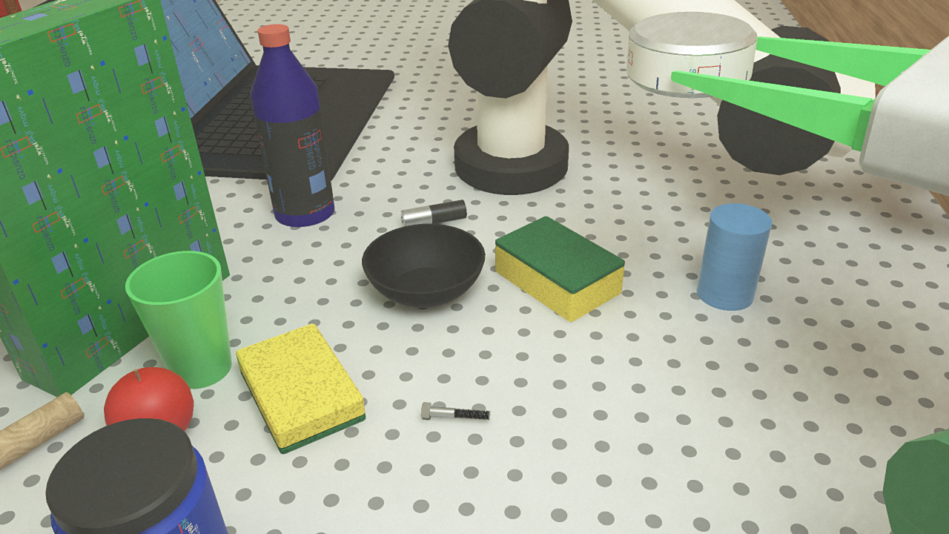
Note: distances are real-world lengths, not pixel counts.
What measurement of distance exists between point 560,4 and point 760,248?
358mm

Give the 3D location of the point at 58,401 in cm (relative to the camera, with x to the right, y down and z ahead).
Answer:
(-32.3, 10.5, 59.7)

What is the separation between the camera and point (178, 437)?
0.43 metres

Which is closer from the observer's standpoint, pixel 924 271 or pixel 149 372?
pixel 149 372

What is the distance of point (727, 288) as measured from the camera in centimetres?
69.7

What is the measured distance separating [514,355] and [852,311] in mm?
318

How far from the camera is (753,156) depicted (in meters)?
0.72

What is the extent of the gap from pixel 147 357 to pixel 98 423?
7.8 cm

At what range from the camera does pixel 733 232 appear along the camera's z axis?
66.5 cm

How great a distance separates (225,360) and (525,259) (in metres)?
0.28

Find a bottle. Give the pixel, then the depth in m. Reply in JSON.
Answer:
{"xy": [291, 133], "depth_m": 0.782}

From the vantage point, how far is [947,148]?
0.39 m

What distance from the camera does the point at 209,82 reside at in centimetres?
109.8

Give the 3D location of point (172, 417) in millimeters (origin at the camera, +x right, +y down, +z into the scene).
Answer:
(-223, 111, 565)

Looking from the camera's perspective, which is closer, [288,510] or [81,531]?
[81,531]

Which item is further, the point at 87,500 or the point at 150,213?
the point at 150,213

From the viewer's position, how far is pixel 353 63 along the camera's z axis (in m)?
1.25

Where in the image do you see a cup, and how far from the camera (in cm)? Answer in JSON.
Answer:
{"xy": [187, 320], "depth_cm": 59.2}

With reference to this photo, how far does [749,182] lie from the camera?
0.91m
